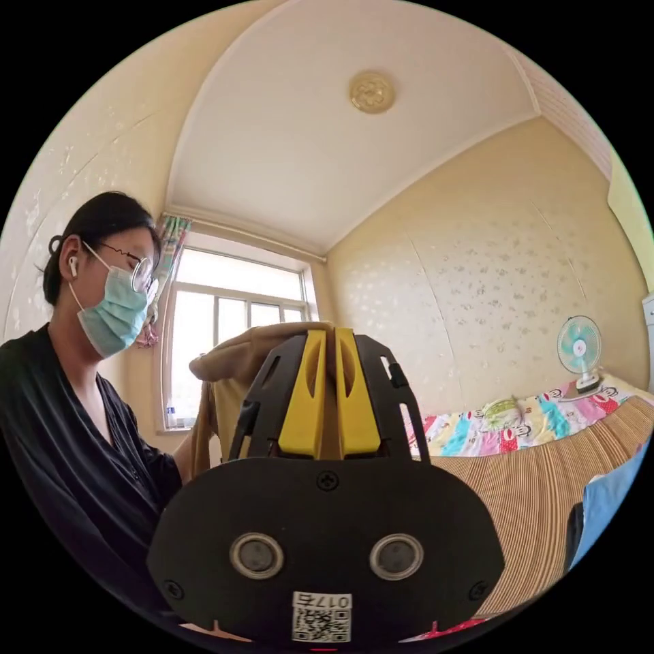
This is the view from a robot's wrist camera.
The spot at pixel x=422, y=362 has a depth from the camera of one hundred eighty-three centimetres.
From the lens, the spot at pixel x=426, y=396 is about one hundred seventy-six centimetres away.
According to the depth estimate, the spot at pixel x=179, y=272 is one hundred eighty-five centimetres from the camera.
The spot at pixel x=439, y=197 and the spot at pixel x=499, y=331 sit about one hundred sixty centimetres from each other.
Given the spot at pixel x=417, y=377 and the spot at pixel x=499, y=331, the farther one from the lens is the spot at pixel x=417, y=377.
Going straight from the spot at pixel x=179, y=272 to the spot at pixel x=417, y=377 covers three hundred two centimetres.
